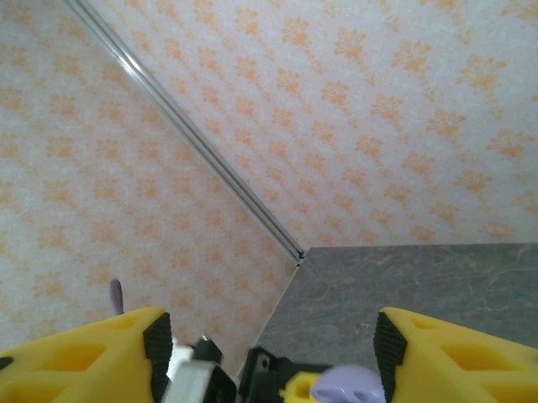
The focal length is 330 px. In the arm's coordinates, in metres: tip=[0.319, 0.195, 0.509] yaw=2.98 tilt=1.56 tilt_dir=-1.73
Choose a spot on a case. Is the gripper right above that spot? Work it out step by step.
Case: pixel (346, 387)
Spot straight below the gripper: below the picture
Error right in the picture ≈ -0.027 m
Error up in the picture ≈ 0.046 m
Picture right, in the arm's axes = (cos(yaw), sin(yaw)) = (cos(2.98), sin(2.98)) = (-0.987, 0.161)
Picture up, in the arm's axes = (-sin(yaw), cos(yaw)) = (-0.161, -0.987)
Move = error right × picture right + error up × picture up = -0.027 × (-0.987, 0.161) + 0.046 × (-0.161, -0.987) = (0.019, -0.050) m
New position = tip + move = (0.319, 0.195) + (0.019, -0.050) = (0.338, 0.145) m
Length of the move = √(0.019² + (-0.050)²) = 0.053 m
Lined up (within 0.02 m)? 0.053 ≥ 0.02, so no
